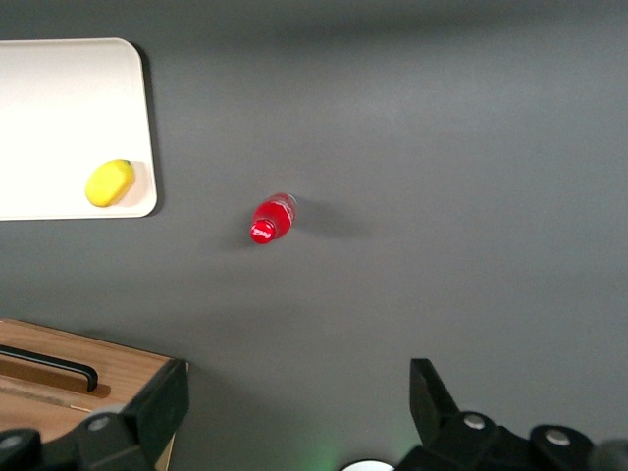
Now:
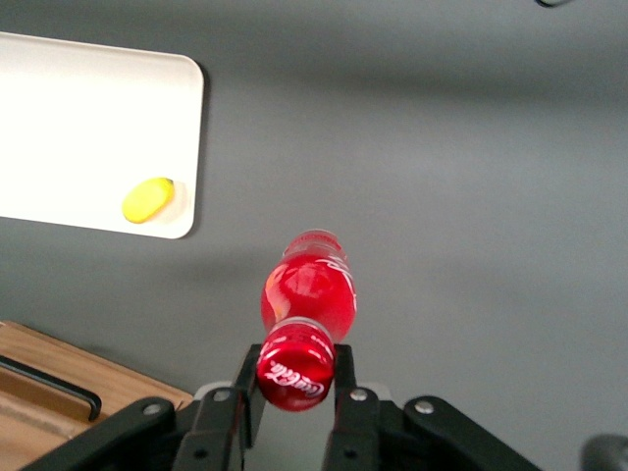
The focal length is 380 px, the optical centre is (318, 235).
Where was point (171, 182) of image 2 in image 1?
[128, 162]
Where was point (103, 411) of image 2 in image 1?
[100, 382]
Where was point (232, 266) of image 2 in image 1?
[201, 235]
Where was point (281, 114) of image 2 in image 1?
[220, 80]
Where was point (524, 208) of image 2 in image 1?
[470, 135]
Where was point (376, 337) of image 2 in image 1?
[348, 281]
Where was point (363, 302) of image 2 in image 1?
[330, 250]
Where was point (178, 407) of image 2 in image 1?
hidden
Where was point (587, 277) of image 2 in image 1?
[541, 193]
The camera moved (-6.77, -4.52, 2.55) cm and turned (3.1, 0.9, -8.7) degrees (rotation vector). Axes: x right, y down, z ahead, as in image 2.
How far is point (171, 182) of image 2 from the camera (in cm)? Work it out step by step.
In image 1: (128, 162)
Lens distortion: small
Corrected for the turn = (128, 162) rotated by (-3.1, -0.9, 8.7) degrees = (134, 154)
Parallax in x = 134 - 171 = -37 px
Pixels from centre = 134 - 318 = -184 px
Depth = (focal length * move right - pixels from centre * move ahead) / parallax = (380 * (-6.77) - (-184) * 2.55) / (-37) = (-2572.6 - (-469.2)) / (-37) = -2103.4 / (-37) = 56.8 cm
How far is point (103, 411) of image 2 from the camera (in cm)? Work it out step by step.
In image 1: (100, 382)
Lens distortion: small
Corrected for the turn = (100, 382) rotated by (-3.1, -0.9, 8.7) degrees = (65, 371)
Parallax in y = 371 - 411 = -40 px
Pixels from centre = 371 - 235 = 136 px
Depth = (focal length * move down - pixels from centre * move ahead) / parallax = (380 * (-4.52) - 136 * 2.55) / (-40) = (-1717.6 - 346.8) / (-40) = -2064.4 / (-40) = 51.6 cm
